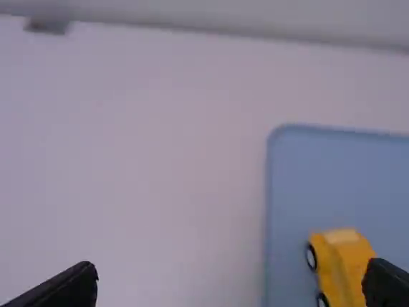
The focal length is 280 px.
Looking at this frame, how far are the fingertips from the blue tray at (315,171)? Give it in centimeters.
27.8 cm.
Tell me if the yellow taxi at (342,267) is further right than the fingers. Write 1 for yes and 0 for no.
1
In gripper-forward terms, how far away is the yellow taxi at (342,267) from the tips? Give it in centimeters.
12.0 cm.
